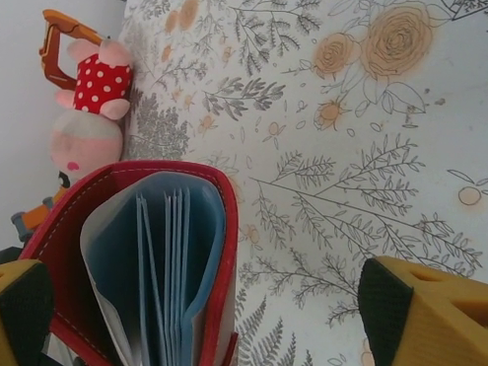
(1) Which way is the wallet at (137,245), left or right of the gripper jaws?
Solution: Left, as far as I can tell.
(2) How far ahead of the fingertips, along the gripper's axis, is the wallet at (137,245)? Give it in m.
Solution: It's 0.020 m.
